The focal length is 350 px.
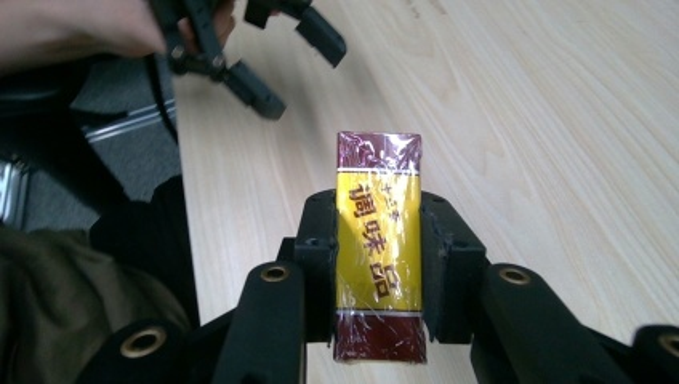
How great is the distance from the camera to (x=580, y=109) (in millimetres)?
286

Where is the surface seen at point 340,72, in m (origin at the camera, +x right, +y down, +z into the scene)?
(0.001, -0.115, 0.337)

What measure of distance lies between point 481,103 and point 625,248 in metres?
0.15

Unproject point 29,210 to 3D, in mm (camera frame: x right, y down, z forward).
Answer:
(-986, 60, 1101)

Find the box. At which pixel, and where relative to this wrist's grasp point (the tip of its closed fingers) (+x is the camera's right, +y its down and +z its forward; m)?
(378, 160), offset (0.002, -0.015, -0.016)

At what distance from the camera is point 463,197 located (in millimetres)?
265

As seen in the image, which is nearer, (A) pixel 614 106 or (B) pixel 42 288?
(A) pixel 614 106

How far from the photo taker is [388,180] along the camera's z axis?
0.312 ft

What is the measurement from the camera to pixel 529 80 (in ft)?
1.00

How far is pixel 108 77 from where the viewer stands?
4.206ft

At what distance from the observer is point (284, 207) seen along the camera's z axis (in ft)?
0.92

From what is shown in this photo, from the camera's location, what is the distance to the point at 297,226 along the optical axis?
0.890 ft

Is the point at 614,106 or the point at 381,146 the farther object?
the point at 614,106

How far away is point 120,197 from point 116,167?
686 millimetres

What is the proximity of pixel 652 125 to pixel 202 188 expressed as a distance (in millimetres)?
367

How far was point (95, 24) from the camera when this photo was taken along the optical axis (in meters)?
0.24

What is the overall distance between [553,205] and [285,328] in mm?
258

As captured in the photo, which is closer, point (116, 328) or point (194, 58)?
point (194, 58)
